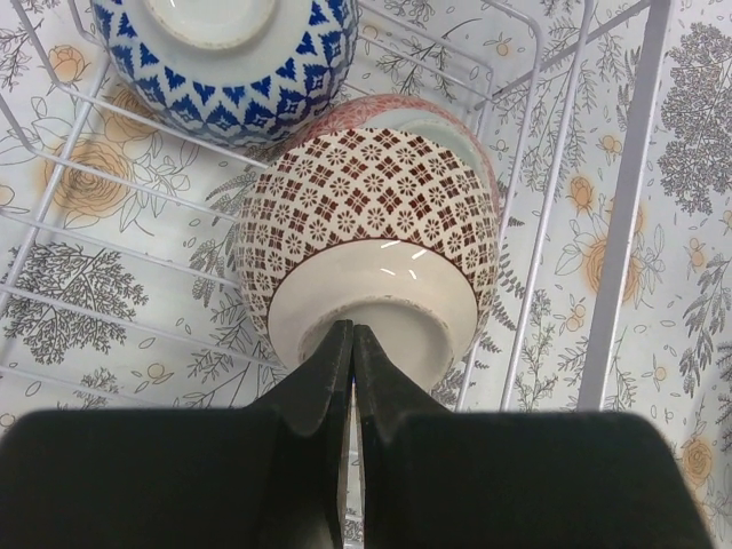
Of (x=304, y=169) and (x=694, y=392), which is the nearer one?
(x=304, y=169)

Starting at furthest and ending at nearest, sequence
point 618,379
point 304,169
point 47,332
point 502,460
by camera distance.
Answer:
1. point 618,379
2. point 47,332
3. point 304,169
4. point 502,460

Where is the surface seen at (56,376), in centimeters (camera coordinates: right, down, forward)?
(-13.9, 4.5, 20.5)

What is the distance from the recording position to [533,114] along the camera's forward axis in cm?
29.1

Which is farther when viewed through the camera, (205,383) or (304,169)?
(205,383)

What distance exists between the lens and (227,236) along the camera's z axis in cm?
23.2

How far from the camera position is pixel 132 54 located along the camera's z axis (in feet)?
0.554

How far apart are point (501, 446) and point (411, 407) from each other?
49 mm

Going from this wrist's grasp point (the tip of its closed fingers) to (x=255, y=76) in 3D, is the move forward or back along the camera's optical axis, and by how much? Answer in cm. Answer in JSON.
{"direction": "forward", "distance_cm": 2.3}

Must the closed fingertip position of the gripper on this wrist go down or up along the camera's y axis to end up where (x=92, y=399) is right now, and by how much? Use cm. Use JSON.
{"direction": "down", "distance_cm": 3.9}

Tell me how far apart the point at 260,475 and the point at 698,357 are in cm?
37.3

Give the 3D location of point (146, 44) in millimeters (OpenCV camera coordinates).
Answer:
(-77, -87, 164)

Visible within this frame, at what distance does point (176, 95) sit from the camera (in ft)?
0.579

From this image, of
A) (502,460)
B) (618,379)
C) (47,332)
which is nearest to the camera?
(502,460)

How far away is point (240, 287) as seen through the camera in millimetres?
173

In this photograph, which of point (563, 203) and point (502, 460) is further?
point (563, 203)

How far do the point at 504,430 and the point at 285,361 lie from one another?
13.0 cm

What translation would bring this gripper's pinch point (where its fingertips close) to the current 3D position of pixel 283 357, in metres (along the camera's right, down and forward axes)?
(-0.024, 0.009, 0.007)

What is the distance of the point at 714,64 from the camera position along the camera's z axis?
0.341 m

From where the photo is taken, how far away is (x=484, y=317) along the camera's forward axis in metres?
0.170

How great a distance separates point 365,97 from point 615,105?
0.213 m

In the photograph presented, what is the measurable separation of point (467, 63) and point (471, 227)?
0.174 meters

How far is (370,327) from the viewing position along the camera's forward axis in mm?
143

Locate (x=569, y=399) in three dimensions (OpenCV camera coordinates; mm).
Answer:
(132, 75, 278)

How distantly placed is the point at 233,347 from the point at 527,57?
0.261m

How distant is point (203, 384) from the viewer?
222mm

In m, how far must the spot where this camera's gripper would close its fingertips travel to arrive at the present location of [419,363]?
0.025
